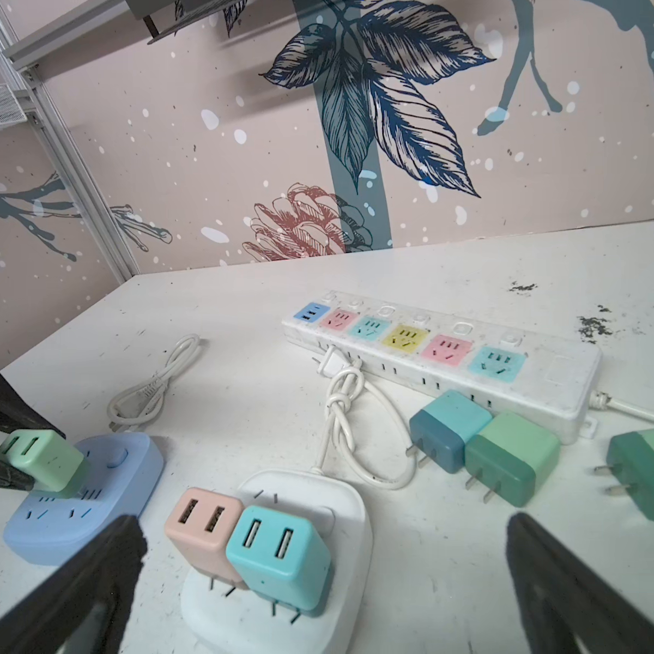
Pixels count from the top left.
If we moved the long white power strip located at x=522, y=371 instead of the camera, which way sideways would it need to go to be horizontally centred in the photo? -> left
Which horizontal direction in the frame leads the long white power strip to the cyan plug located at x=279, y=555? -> left
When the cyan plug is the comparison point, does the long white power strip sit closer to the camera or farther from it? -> farther
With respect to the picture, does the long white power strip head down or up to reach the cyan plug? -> down
